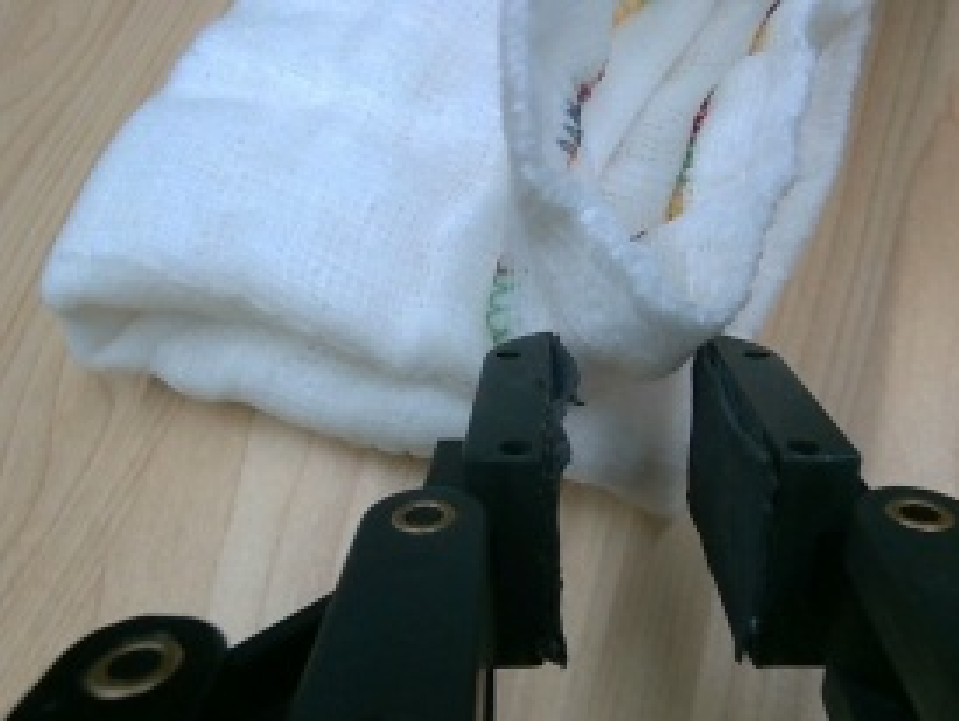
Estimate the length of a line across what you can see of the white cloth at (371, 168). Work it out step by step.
Actual size ≈ 12.5 cm
Edge pixels: (133, 116), (793, 262)
Apparent size = sqrt((793 - 133)^2 + (262 - 116)^2) = 676 px
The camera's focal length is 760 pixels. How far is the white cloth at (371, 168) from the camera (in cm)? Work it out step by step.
Depth = focal length * actual size / apparent size = 760 * 12.5 / 676 = 14.1 cm
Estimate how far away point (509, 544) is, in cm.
8.0
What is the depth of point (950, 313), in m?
0.139
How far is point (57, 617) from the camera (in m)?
0.138
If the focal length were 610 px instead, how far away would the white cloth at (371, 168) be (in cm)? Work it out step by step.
Depth = focal length * actual size / apparent size = 610 * 12.5 / 676 = 11.3 cm
